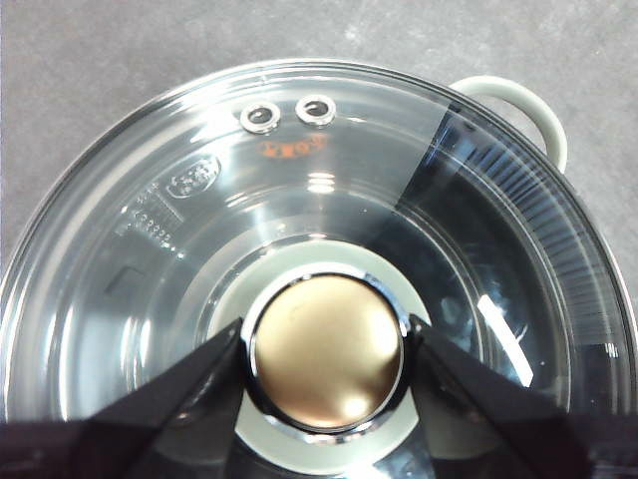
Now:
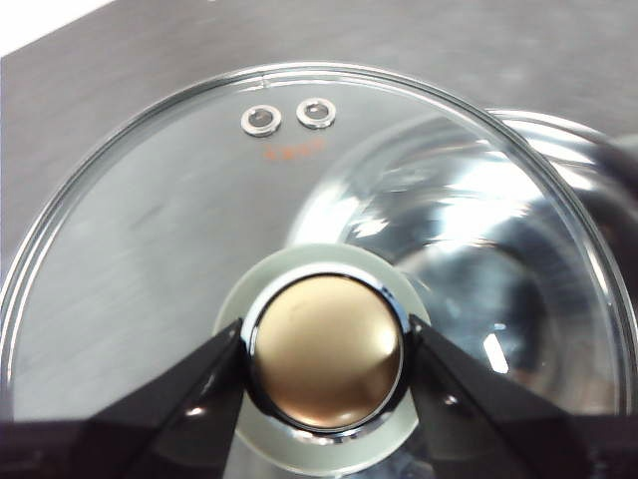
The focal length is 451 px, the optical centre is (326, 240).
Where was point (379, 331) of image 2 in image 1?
moved
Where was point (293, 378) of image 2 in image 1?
moved
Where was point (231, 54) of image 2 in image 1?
[11, 49]
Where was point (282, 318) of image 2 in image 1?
moved
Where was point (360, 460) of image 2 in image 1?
moved
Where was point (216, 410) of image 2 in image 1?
on the gripper
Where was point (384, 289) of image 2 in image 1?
moved
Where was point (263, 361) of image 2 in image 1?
moved
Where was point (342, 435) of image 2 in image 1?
moved
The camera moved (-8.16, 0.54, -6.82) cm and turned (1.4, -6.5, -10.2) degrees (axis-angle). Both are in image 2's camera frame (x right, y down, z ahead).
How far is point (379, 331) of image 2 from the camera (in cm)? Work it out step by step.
In image 1: it moved, so can't triangulate
Depth by eye ≈ 11.1 cm
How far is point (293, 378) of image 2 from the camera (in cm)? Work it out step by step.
In image 1: it moved, so can't triangulate
Depth by eye ≈ 10.8 cm
